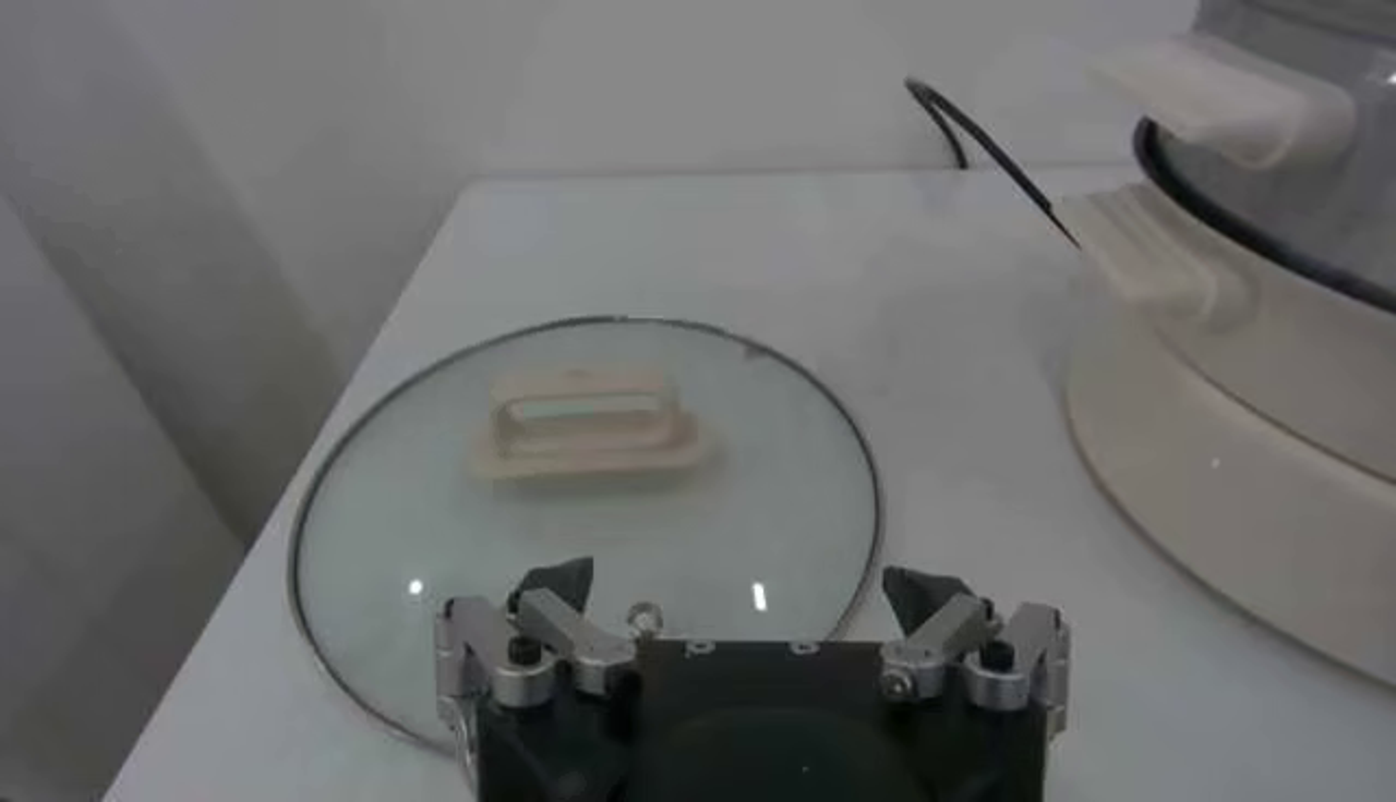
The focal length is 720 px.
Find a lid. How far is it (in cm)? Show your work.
Position in the image: (638, 443)
Edges: (294, 594), (855, 431)
Apparent size = sqrt((855 - 294)^2 + (594 - 431)^2) = 584 px
Physical size: about 27.7 cm
Depth = focal length * physical size / apparent size = 720 * 27.7 / 584 = 34.2 cm
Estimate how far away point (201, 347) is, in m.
0.734
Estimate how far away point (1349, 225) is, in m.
0.220
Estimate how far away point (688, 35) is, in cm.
56.6
